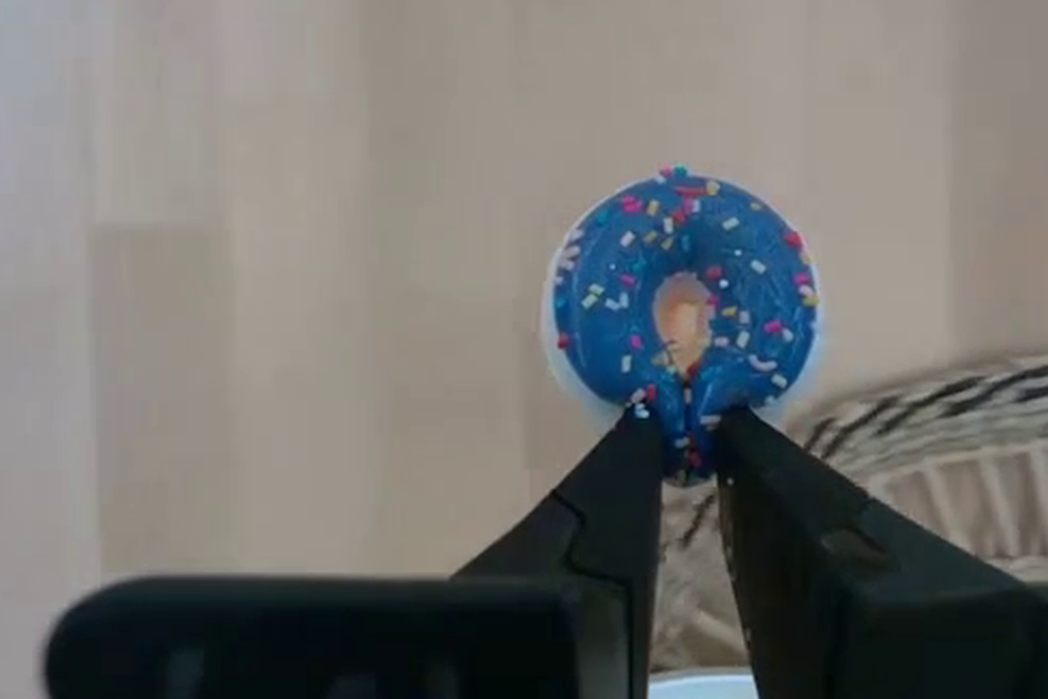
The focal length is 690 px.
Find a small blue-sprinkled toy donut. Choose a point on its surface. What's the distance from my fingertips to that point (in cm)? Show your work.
Where the fingertips would meet: at (679, 456), depth ≈ 10.9 cm
Small blue-sprinkled toy donut: at (684, 224), depth ≈ 10.7 cm
Forward = object depth - fingertip depth = 10.7 - 10.9 = -0.2 cm
Right of the fingertips ≈ 0.1 cm
Down from the fingertips ≈ -3.6 cm
Straight-line distance = √(forward² + right² + down²) = √((-0.2)² + 0.1² + (-3.6)²) = 3.6 cm
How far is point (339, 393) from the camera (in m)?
0.222
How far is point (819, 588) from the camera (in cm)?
6.5
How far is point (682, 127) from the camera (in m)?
0.222
